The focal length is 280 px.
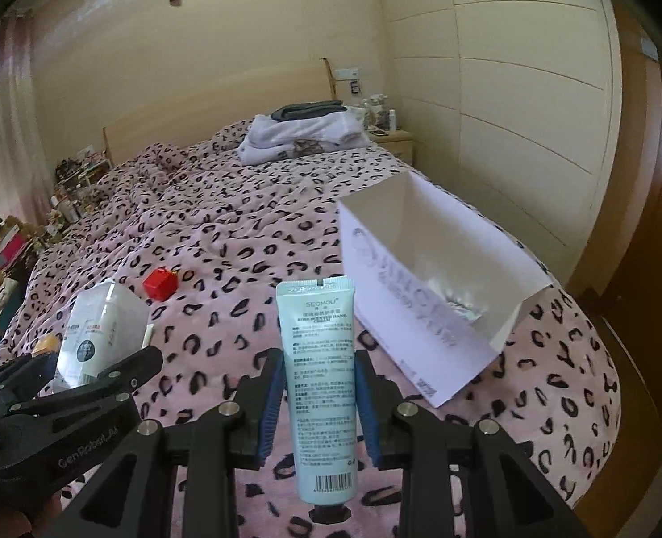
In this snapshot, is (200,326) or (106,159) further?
(106,159)

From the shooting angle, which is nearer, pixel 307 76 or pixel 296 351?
pixel 296 351

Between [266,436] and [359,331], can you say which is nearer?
[266,436]

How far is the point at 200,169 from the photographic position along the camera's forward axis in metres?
1.009

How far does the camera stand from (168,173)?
41.73 inches

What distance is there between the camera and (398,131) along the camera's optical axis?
1604mm

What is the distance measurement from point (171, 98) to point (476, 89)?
1.755m

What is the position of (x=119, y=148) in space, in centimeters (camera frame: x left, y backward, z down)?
(144.0, -134.1, -86.9)

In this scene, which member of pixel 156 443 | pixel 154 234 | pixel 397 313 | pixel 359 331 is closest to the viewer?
pixel 156 443

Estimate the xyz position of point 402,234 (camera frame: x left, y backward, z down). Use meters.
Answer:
(-0.094, -0.349, -0.045)

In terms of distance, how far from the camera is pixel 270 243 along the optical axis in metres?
0.526

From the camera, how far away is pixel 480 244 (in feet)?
0.818

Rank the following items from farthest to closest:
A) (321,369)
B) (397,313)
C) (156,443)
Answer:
(397,313) > (321,369) > (156,443)

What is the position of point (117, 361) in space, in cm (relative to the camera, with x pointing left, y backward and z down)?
(12.0, -11.4, 5.1)

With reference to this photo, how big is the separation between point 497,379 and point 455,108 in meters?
1.330

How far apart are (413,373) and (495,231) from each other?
178 mm

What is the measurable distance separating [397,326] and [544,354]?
25.4 cm

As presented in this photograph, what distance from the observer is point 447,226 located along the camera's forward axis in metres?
0.281

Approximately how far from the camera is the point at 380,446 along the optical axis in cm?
6.3

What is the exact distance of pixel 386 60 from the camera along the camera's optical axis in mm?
1545

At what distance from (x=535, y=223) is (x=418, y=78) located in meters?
1.082

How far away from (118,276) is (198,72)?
155.4 centimetres

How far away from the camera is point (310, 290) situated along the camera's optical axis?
0.419 feet
